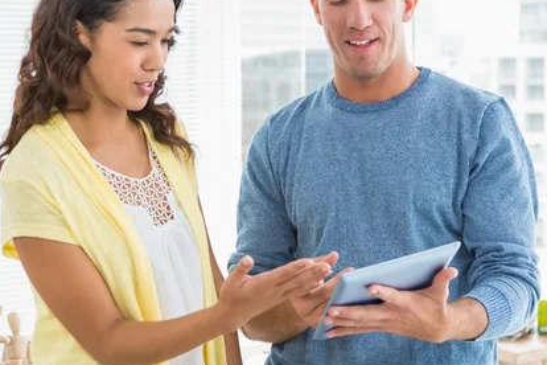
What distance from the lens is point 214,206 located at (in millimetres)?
3449

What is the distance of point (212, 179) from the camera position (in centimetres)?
345

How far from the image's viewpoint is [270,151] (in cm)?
180

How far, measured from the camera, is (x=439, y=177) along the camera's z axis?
1627 millimetres

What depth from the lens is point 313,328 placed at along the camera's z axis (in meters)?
1.66

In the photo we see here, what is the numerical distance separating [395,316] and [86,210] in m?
0.49

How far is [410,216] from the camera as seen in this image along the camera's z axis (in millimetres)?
1626

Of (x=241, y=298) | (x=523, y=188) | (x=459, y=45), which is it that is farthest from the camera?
(x=459, y=45)

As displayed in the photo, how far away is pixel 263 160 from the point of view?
1805mm

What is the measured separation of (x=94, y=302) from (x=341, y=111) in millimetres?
587

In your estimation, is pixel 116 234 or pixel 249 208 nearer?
pixel 116 234

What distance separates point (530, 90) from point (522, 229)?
1.43 metres

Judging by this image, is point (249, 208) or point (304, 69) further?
point (304, 69)

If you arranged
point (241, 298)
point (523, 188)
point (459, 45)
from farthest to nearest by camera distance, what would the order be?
point (459, 45) → point (523, 188) → point (241, 298)

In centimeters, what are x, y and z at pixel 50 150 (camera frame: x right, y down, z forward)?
(-34, -5, 147)

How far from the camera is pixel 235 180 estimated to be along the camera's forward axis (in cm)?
348

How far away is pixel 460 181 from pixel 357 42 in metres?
0.30

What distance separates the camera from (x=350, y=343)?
5.40 feet

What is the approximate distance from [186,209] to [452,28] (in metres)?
2.01

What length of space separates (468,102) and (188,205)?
525mm

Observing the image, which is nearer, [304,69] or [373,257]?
[373,257]

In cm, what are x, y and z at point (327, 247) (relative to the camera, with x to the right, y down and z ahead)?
(9, 12, 167)

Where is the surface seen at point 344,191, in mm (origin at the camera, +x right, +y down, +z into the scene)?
(125, 15, 1676)
